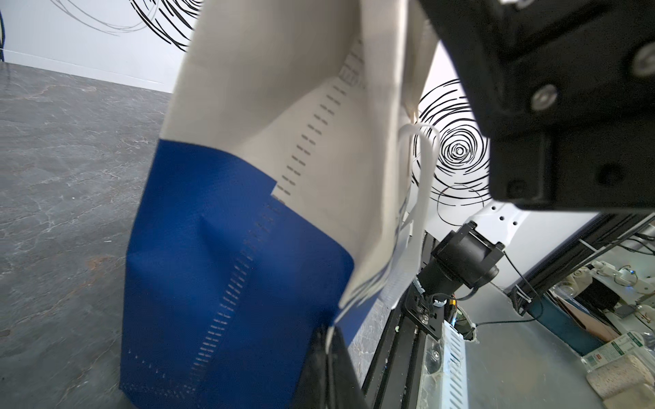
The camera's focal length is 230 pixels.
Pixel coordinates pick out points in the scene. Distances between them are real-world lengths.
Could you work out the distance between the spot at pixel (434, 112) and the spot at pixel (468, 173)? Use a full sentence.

Going straight from the spot at pixel (434, 112) to the spot at pixel (468, 173) covers 190 millimetres.

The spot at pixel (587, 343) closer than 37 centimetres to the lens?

No

